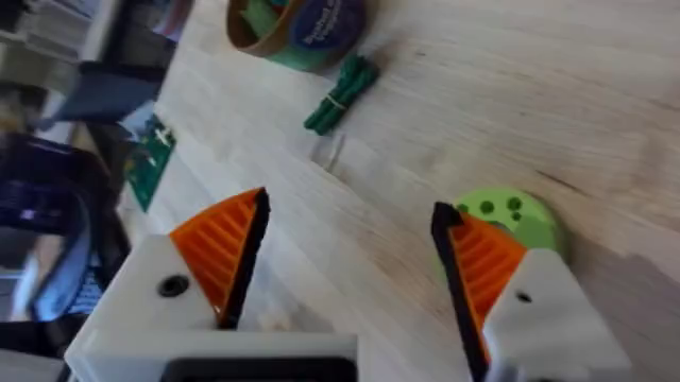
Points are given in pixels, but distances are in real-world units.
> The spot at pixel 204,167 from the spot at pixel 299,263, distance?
Looks like 29 centimetres.
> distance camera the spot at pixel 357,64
About 39 centimetres from the camera.
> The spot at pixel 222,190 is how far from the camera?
About 57 centimetres.
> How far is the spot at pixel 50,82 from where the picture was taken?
I'd say 214 centimetres.
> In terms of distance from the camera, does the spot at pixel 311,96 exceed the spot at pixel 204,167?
no
